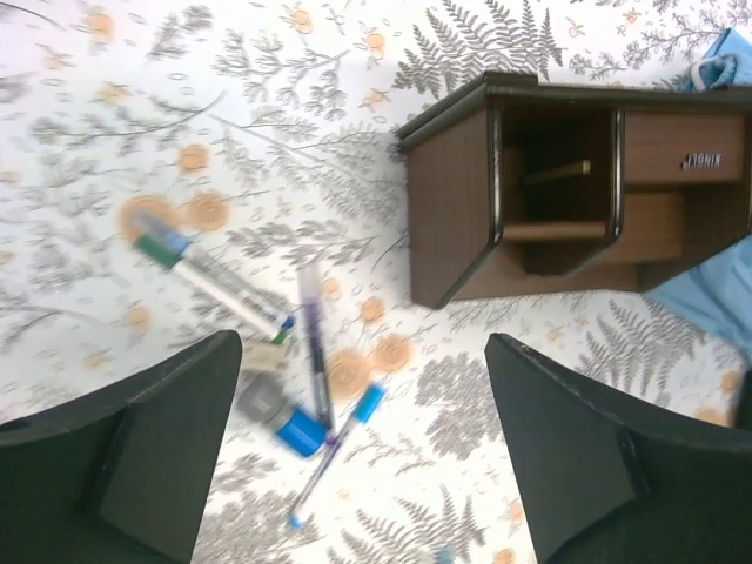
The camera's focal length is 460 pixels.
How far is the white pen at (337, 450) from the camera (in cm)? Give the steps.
True span ≈ 12.5 cm
Endpoints: (292, 525), (378, 385)
Span in pixels = √((378 − 292)² + (525 − 385)²) = 164 px
Depth = focal length × true span ÷ span in pixels = 460 × 12.5 ÷ 164 = 35.1 cm
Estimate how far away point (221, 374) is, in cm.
13.3
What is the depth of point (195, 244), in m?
0.330
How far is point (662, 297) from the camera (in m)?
0.418
